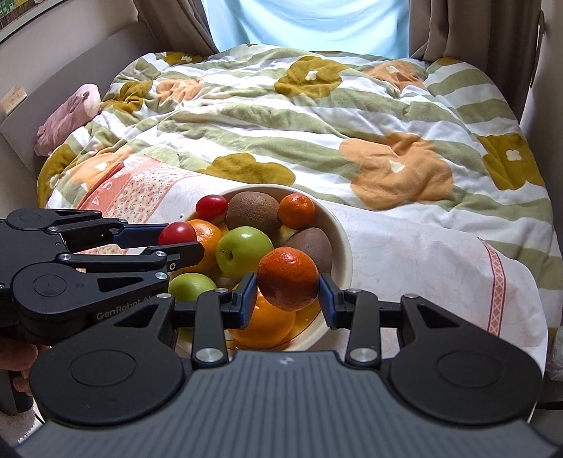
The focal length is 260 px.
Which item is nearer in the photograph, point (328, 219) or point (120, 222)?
point (120, 222)

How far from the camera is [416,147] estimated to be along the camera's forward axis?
0.59 m

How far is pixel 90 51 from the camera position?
914mm

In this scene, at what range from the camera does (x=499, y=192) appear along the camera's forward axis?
0.47m

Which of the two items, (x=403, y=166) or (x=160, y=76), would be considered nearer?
(x=403, y=166)

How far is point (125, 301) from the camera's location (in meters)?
0.10

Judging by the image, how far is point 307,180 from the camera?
585mm

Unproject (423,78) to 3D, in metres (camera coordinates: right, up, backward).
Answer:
(0.547, 0.552, -0.826)

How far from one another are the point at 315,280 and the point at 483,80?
96.5cm

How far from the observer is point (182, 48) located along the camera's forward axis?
1.30m

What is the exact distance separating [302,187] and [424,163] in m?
0.29

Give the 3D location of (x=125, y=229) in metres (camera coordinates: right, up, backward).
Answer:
(-0.120, -0.009, -0.172)

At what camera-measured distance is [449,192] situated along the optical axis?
0.50 m

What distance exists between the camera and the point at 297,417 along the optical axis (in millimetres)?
39

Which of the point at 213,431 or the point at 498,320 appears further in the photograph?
the point at 498,320

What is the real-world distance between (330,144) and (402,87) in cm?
43.4

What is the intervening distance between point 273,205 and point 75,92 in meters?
1.36
